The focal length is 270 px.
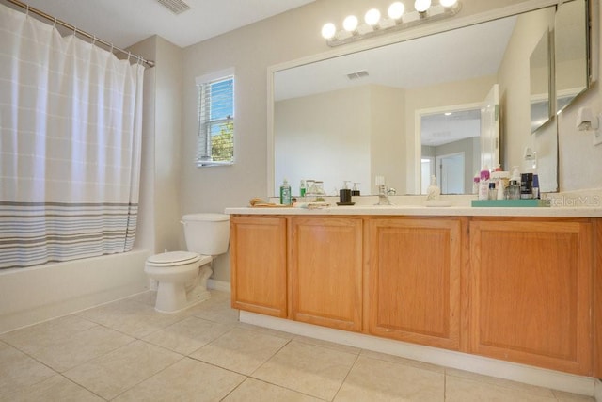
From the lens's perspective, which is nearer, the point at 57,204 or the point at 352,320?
the point at 352,320

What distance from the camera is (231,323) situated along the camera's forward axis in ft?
6.31

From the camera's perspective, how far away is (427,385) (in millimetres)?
1261

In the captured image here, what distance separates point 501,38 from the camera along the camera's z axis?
1.65 meters

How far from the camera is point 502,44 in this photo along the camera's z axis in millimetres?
1644

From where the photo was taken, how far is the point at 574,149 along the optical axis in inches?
51.1

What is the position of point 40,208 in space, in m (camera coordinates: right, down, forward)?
(-1.86, 0.05, 1.96)

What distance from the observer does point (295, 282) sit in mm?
1657

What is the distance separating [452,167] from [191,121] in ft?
7.92

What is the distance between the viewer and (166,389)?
1.24 m

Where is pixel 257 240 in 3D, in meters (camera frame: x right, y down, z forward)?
(-0.28, 0.26, 1.78)

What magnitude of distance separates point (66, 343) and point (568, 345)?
2.57 m

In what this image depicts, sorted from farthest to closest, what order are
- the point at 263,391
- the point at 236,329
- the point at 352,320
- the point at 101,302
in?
1. the point at 101,302
2. the point at 236,329
3. the point at 352,320
4. the point at 263,391

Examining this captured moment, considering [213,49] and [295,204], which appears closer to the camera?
[295,204]

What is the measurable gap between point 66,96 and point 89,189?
725 mm

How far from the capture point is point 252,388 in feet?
4.10

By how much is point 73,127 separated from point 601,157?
3.18 meters

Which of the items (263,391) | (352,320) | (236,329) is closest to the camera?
(263,391)

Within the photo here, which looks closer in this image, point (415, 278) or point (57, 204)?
point (415, 278)

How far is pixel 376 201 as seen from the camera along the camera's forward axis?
194 cm

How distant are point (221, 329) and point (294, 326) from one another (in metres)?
0.50

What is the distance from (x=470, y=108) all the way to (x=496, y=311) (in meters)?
1.19

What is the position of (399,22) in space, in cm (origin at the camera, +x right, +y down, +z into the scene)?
(66, -119, 183)
